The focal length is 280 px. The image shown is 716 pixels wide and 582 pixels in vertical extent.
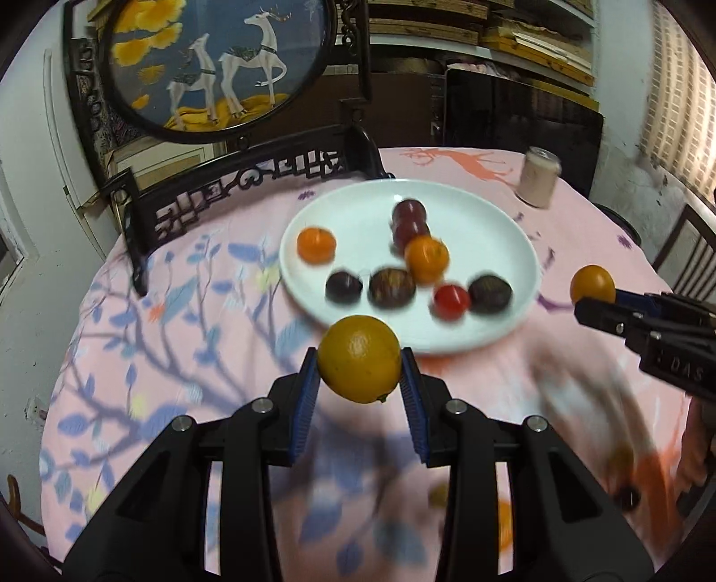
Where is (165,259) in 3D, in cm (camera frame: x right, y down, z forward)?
(-25.4, -3.2, 29.9)

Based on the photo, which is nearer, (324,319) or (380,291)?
(324,319)

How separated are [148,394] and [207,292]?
0.406 ft

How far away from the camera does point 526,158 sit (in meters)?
0.350

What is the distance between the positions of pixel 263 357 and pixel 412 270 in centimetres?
14.5

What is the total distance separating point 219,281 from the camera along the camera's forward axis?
265 millimetres

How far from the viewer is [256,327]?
0.225 meters

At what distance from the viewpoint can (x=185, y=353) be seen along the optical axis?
20.7cm

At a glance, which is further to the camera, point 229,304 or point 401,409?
point 229,304

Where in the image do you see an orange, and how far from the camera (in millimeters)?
(360,365), 100 millimeters

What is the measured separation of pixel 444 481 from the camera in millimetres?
138

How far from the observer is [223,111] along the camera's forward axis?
259mm

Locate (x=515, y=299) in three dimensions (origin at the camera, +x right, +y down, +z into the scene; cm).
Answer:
(14.1, 1.4, 21.7)

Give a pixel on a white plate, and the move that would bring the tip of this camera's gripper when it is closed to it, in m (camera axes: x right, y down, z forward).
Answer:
(501, 242), offset (0.163, -0.082, 0.148)

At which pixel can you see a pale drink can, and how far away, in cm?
(538, 177), 33.8 cm

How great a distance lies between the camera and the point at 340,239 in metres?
0.301

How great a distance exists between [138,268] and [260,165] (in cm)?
21.7

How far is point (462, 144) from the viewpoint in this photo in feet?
3.220

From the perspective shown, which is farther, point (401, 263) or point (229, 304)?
point (401, 263)

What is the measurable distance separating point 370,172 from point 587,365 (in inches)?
15.13
